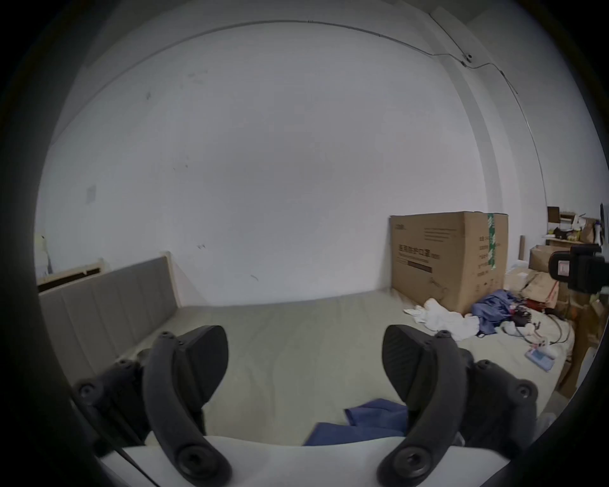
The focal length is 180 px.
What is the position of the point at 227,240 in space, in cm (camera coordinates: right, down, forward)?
(-46.9, -2.0, 103.2)

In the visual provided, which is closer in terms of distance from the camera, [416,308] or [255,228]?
[416,308]

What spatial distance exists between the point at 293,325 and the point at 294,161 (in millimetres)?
922

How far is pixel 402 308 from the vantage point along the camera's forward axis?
2.687 ft

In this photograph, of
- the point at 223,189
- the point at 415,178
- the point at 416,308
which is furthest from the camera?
the point at 415,178

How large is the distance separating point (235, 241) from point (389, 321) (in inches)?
37.03

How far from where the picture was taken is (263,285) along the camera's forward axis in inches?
42.35

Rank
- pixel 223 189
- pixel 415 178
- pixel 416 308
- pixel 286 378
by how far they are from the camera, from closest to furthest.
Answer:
pixel 286 378 < pixel 416 308 < pixel 223 189 < pixel 415 178

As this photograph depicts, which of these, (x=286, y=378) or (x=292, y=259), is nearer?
(x=286, y=378)

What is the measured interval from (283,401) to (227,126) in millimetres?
1412

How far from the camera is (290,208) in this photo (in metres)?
1.053

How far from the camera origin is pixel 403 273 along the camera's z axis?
3.308ft

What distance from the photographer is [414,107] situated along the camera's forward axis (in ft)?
3.443

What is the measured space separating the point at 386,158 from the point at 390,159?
0.105 feet

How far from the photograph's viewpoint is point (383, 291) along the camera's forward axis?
108.4 centimetres

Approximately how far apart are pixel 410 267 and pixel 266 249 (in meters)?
0.864

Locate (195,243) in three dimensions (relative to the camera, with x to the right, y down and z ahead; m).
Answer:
(-0.697, -0.001, 1.009)

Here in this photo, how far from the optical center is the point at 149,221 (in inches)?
37.41

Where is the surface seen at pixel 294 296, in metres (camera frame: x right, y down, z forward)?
(-0.067, 0.328, 1.100)

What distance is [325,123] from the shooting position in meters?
1.018

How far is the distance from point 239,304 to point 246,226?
496mm

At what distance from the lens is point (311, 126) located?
1012mm
